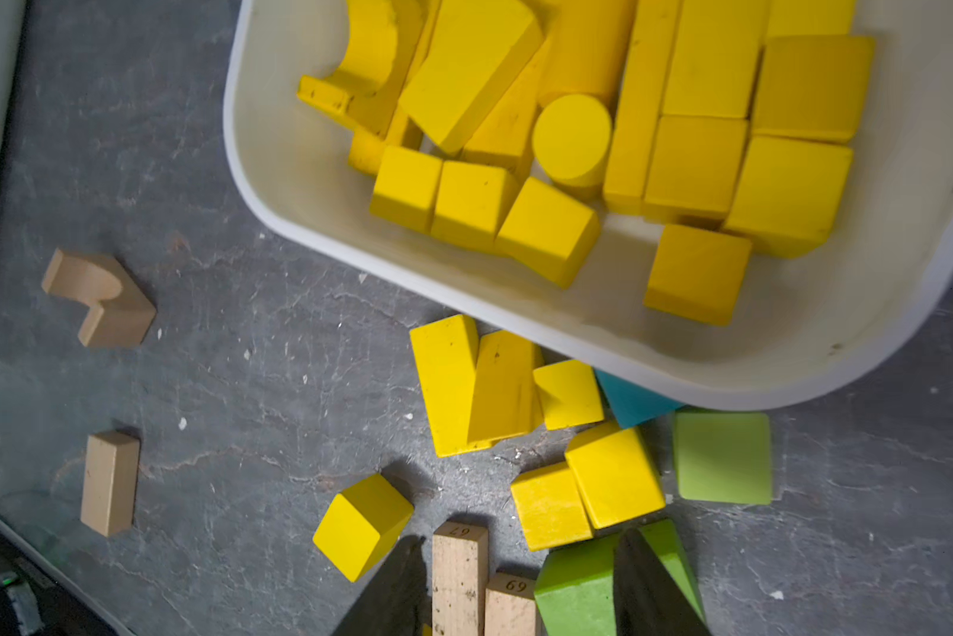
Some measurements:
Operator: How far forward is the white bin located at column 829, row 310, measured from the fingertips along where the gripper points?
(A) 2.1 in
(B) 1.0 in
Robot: A
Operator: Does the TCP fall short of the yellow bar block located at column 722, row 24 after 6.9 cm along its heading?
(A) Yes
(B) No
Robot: A
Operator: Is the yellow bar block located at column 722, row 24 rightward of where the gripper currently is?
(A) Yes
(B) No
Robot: A
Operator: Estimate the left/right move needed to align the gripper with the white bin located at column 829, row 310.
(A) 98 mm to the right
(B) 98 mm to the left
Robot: A
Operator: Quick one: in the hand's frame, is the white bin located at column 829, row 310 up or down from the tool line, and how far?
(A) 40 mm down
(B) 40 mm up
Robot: B
